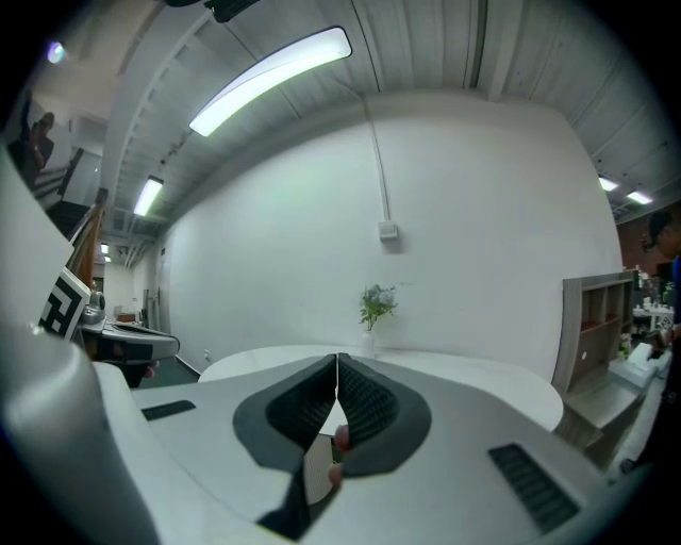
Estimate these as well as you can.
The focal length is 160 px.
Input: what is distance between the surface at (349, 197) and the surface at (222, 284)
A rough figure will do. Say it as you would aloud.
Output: One thousand one hundred eighty-seven millimetres
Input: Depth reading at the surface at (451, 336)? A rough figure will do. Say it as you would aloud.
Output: Six hundred ten millimetres
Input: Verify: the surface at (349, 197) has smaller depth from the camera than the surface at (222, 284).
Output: Yes
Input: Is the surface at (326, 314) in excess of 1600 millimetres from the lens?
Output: No
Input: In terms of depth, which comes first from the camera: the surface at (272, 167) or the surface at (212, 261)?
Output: The surface at (272, 167)
